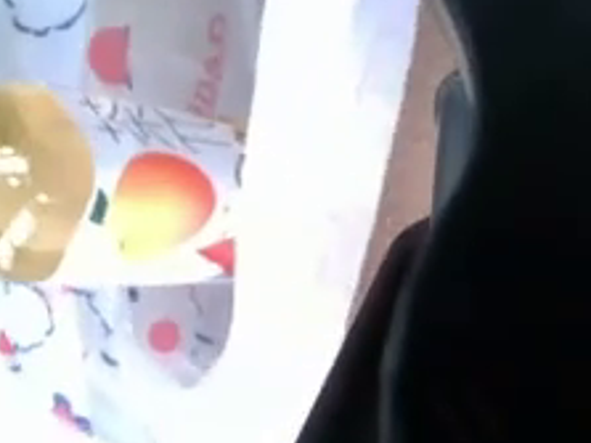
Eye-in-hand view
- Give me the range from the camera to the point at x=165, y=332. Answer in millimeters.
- 422 mm
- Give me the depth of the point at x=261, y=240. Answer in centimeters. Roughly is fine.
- 30 cm
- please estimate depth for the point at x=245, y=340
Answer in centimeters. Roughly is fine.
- 31 cm
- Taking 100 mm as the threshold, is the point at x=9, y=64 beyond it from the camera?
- yes
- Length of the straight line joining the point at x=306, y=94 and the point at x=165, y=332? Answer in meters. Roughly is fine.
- 0.19 m
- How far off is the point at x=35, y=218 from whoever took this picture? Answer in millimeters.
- 299 mm
